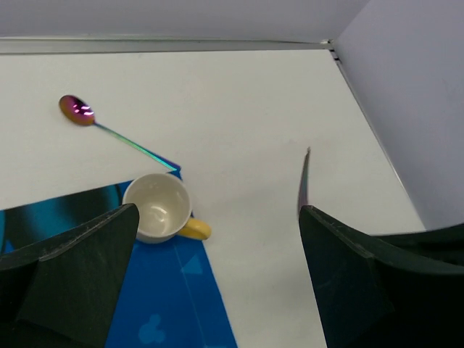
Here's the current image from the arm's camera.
[request] Scanning the photo from top to bottom, which of the iridescent spoon near column 76, row 110 or the cup near column 156, row 207 would you reach first?
[reply] the iridescent spoon
[request] If the iridescent spoon near column 76, row 110 is going to bump into the cup near column 156, row 207 by moving sideways, it has to move which way in the picture, left or right?
[reply] right
[request] To approach the cup near column 156, row 207 from the side facing the iridescent spoon near column 76, row 110, do I come in from the right or left, in the camera view?
[reply] left
